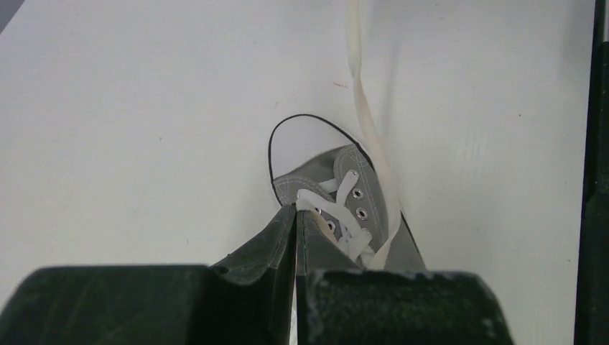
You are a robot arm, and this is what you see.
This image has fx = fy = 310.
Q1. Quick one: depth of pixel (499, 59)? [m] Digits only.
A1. 0.289

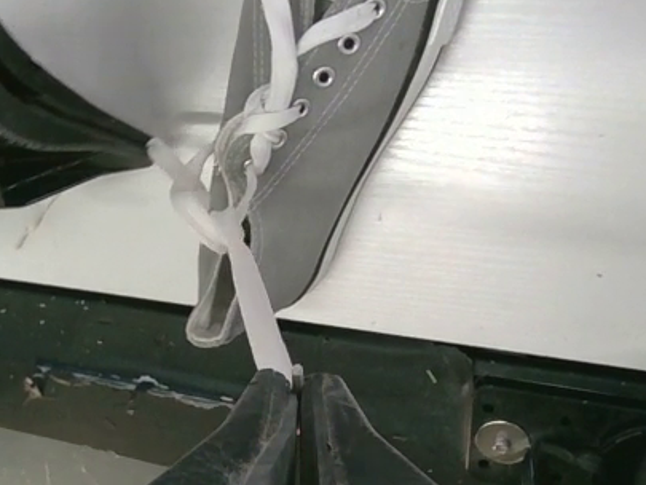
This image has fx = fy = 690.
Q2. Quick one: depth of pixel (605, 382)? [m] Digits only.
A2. 0.354

